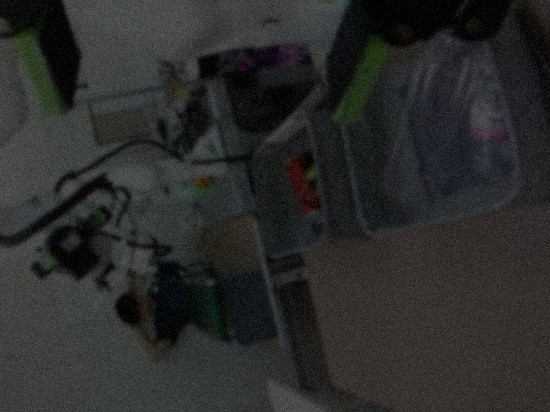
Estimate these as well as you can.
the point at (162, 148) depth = 2.55 meters
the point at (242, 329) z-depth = 1.95 meters
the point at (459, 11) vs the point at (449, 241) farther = the point at (449, 241)
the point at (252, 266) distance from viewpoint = 1.94 meters
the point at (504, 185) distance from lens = 0.48 meters
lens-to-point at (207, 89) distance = 1.99 meters
